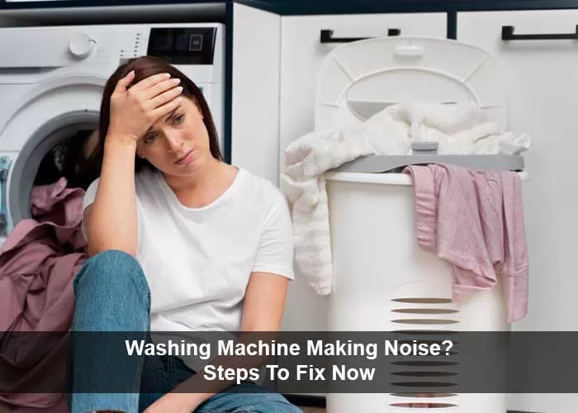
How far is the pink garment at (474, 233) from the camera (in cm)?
187.0
